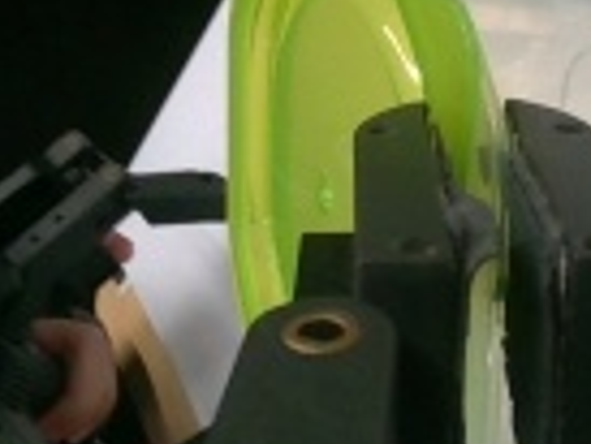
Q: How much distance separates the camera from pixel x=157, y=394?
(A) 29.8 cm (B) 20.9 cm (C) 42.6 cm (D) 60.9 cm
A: C
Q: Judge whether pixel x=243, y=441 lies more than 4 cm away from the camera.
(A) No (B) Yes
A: B
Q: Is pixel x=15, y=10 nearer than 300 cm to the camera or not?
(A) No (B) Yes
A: B
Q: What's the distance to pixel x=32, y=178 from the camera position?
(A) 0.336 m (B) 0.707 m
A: A
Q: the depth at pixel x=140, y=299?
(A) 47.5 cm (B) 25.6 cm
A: A
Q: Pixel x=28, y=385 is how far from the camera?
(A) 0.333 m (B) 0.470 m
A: A
